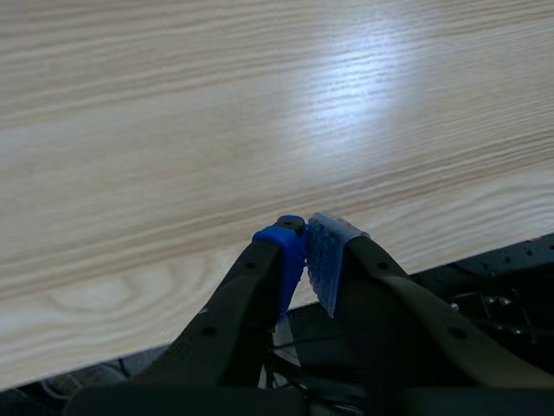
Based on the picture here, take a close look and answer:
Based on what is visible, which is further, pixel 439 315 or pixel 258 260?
pixel 258 260

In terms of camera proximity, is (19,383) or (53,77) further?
(53,77)

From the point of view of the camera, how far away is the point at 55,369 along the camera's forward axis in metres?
0.151

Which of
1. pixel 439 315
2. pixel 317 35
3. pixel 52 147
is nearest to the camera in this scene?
pixel 439 315

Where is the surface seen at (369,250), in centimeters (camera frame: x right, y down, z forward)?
(2.6, 1.0, 9.8)

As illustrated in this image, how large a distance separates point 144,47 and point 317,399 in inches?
13.84

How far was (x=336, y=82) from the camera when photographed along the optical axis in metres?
0.188

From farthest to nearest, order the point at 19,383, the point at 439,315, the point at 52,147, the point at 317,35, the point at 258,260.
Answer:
the point at 317,35 → the point at 52,147 → the point at 19,383 → the point at 258,260 → the point at 439,315

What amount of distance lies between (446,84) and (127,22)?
0.596ft

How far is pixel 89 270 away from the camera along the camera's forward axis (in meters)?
0.160

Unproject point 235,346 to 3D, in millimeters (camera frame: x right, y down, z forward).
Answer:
(-8, 25, 65)

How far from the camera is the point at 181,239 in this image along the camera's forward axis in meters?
0.166

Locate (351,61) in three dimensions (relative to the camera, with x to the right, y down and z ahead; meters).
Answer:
(0.040, -0.087, 0.191)

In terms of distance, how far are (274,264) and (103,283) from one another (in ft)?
0.341

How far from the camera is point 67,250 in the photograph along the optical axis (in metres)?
0.161

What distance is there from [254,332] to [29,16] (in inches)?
8.41

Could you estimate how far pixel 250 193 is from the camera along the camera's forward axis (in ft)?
0.566

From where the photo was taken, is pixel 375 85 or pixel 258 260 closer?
pixel 258 260

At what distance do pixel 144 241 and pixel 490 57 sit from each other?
0.717 ft

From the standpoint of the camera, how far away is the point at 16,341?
152mm

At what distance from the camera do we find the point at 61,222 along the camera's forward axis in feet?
0.536

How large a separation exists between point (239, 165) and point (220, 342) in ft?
0.398

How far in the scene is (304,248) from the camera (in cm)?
12.6
